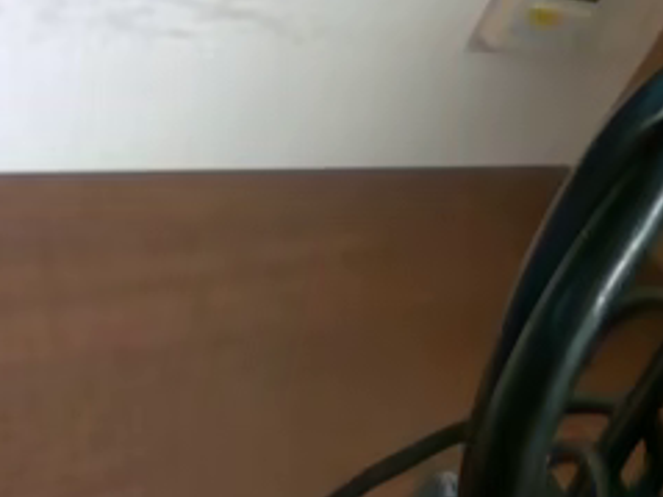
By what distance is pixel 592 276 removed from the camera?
0.08m

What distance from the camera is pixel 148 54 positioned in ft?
1.96

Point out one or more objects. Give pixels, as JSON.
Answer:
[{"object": "cables", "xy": [592, 309]}]

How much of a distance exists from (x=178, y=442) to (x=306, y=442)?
0.07m

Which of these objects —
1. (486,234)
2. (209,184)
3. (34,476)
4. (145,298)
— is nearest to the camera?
(34,476)

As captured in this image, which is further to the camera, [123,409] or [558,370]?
[123,409]

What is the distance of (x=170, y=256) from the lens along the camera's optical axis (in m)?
0.61

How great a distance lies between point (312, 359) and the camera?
0.59 meters

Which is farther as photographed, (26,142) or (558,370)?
(26,142)

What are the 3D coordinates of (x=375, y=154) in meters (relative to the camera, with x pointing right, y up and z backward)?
(0.040, 0.081, -0.775)

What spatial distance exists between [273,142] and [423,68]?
0.440 feet

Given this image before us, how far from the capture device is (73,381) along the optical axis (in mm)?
512

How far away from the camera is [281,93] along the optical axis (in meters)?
0.67

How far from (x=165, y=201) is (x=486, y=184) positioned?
0.32 meters

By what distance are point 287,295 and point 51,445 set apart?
190mm

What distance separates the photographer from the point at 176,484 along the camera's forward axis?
19.11 inches

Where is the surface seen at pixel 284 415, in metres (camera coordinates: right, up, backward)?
(-0.025, -0.096, -0.544)

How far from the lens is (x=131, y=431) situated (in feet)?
1.65
